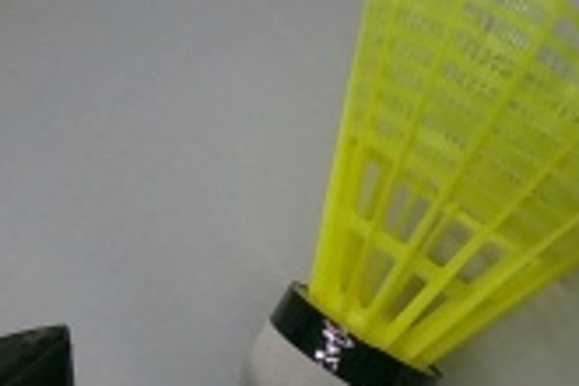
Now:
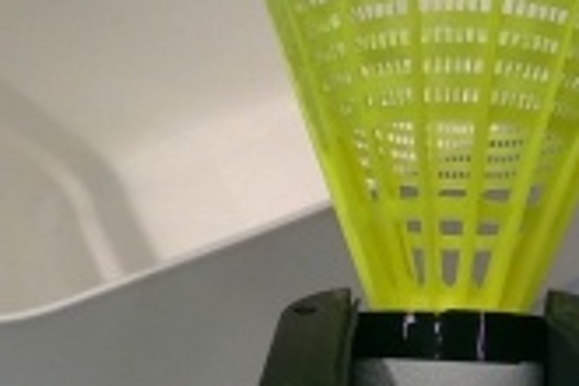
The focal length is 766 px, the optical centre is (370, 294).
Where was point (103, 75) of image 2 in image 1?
out of view
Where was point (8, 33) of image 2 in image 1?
out of view
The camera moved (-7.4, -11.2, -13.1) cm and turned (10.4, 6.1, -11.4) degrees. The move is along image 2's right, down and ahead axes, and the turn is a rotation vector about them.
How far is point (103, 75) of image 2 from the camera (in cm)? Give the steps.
Match in image 1: out of view, so can't triangulate
Estimated depth: about 33.5 cm
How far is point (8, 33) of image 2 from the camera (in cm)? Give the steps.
Match in image 1: out of view, so can't triangulate
Estimated depth: about 29.9 cm
